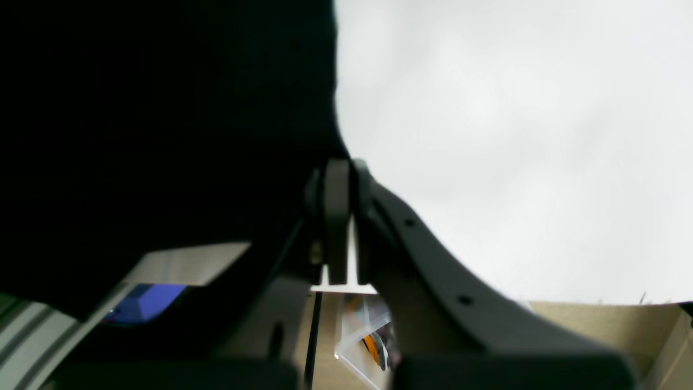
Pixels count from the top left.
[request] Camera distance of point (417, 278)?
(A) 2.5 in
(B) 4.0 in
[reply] A
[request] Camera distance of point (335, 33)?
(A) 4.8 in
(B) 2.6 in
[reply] A
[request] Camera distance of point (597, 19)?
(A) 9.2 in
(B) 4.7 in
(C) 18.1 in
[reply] B
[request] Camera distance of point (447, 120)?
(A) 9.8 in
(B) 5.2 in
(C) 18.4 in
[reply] B
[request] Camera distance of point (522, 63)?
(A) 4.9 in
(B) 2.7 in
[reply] A
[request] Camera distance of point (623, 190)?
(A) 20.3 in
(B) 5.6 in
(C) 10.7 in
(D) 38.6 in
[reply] B
